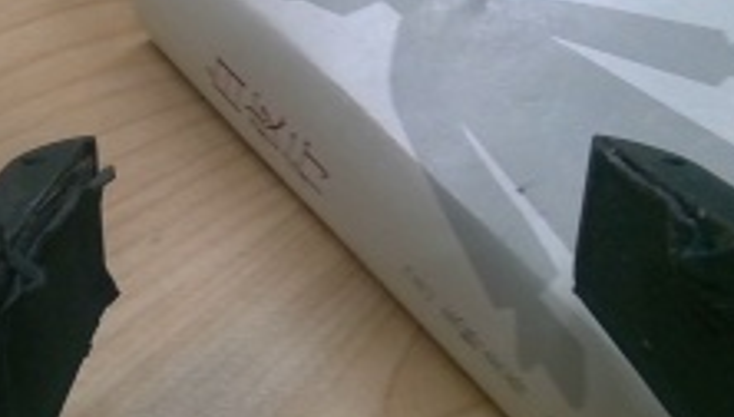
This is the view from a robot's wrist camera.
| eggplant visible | false |
| pixel (487, 38) depth | 14.7 centimeters |
